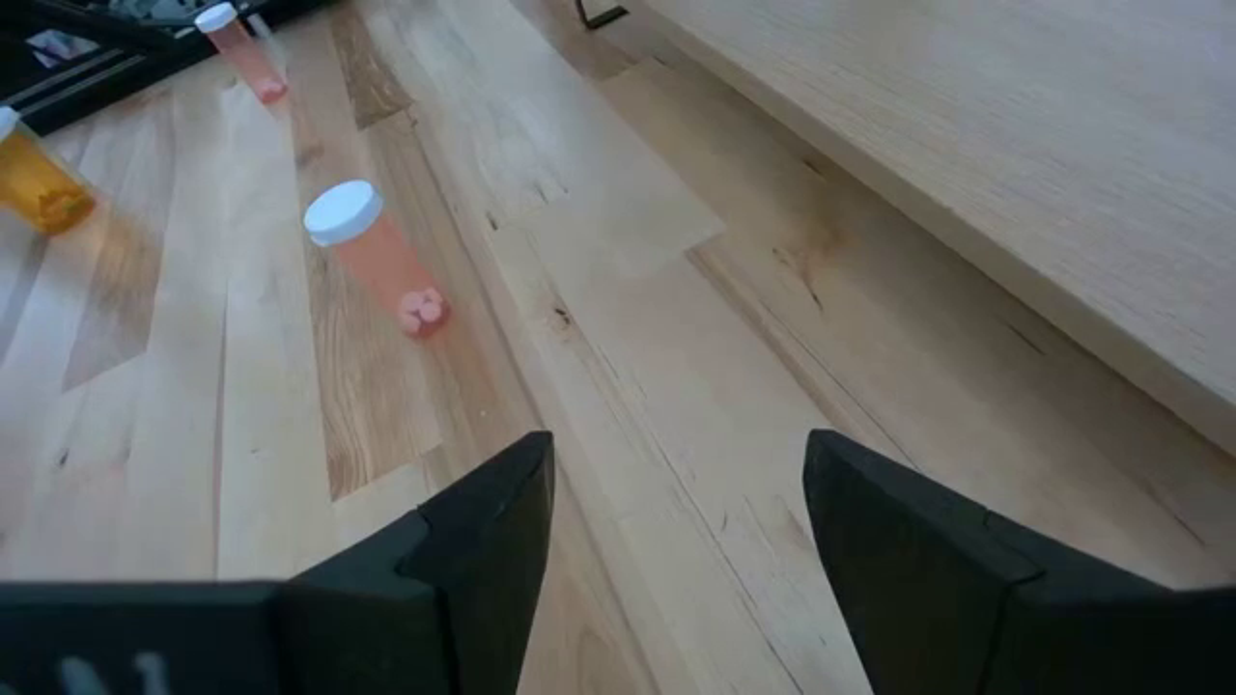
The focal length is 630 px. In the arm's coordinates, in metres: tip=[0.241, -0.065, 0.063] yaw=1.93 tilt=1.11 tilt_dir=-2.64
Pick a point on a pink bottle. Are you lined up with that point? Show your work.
Pink bottle: at (350, 224)
Where the gripper would land if it went straight down: (747, 600)
Offset right in the picture ~ -0.112 m
Offset up in the picture ~ 0.116 m
Picture right, in the arm's axes = (cos(yaw), sin(yaw)) = (cos(1.93), sin(1.93)) = (-0.352, 0.936)
Picture up, in the arm's axes = (-sin(yaw), cos(yaw)) = (-0.936, -0.352)
Move = offset right * picture right + offset up * picture up = -0.112 * (-0.352, 0.936) + 0.116 * (-0.936, -0.352) = (-0.069, -0.146) m
New position = tip + move = (0.241, -0.065) + (-0.069, -0.146) = (0.172, -0.211) m
Distance to move = sqrt((-0.069)**2 + (-0.146)**2) = 0.161 m
Lined up (within 0.02 m)? 0.161 >= 0.02, so no
